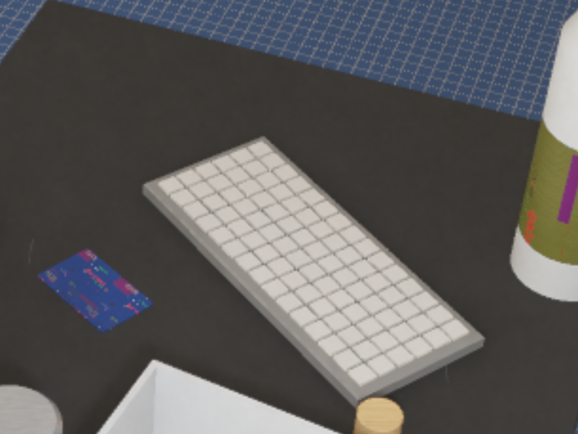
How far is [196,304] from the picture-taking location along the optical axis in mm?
1503

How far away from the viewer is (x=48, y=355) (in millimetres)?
1445

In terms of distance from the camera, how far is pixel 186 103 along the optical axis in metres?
1.704

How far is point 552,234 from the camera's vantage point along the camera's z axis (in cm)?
150.6

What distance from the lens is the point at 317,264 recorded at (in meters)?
1.531
